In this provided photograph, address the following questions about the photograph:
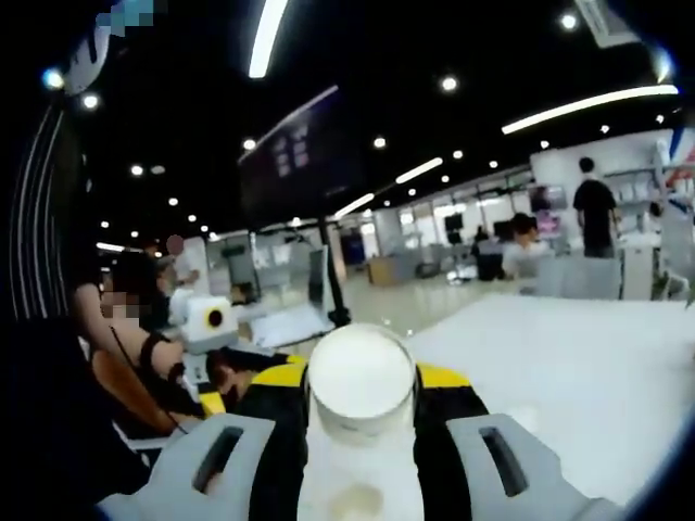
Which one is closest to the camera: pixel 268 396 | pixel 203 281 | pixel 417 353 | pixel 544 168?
pixel 268 396

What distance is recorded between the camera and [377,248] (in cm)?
533.9

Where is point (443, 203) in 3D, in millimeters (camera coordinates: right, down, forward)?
(1949, -1405, 4948)

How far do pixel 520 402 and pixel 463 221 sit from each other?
15.362ft

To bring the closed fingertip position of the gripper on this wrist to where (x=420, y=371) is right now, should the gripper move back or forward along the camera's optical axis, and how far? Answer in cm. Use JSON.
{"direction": "back", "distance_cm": 2.9}

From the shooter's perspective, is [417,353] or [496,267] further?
[496,267]

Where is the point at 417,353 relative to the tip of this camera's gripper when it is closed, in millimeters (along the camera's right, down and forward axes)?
(179, 236, 569)

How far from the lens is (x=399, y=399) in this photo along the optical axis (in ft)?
0.282

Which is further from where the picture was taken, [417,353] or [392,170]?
[392,170]

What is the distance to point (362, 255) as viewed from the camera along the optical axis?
5.399 m

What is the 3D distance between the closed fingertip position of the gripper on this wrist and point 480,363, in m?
0.565

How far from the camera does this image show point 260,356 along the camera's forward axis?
0.827 ft

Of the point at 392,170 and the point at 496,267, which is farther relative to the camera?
the point at 392,170

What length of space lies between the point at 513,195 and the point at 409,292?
10.711ft

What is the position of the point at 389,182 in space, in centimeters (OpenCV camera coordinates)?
(70.0, -189.8, 510.5)

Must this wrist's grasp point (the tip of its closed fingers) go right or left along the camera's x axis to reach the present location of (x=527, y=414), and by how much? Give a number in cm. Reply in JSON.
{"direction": "right", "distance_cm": 31.8}

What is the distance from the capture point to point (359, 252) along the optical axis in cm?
541.6

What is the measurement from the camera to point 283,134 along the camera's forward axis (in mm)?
654

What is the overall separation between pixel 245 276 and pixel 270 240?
1.070 meters

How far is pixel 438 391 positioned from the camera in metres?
0.080

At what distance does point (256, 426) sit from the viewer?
5.3 centimetres

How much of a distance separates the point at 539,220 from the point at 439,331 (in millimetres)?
2528

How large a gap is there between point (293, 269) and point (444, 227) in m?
3.620

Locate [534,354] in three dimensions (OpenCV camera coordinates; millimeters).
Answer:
(492, 253, 469)

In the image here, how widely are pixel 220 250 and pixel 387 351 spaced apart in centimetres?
594.3

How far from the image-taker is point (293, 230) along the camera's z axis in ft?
18.143

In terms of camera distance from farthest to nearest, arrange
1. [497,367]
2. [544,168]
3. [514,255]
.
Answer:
[544,168], [514,255], [497,367]
